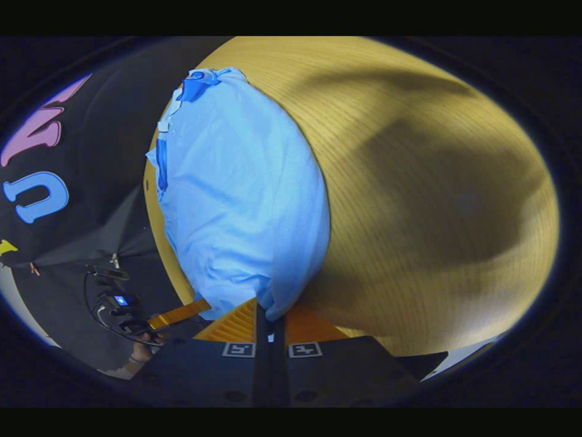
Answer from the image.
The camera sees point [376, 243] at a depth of 10.6 centimeters.
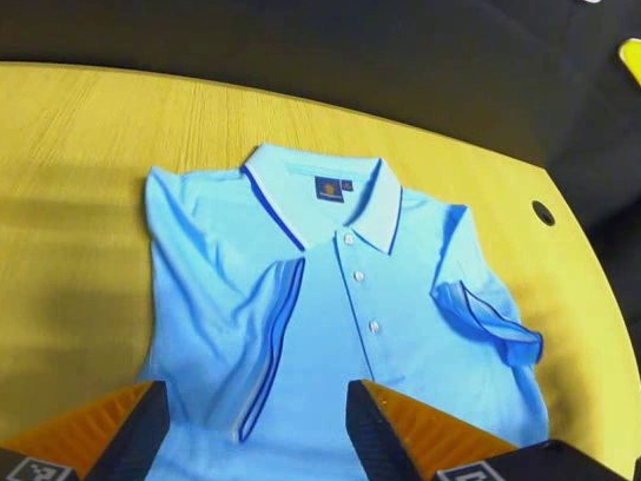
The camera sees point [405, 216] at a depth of 39.3 centimeters.
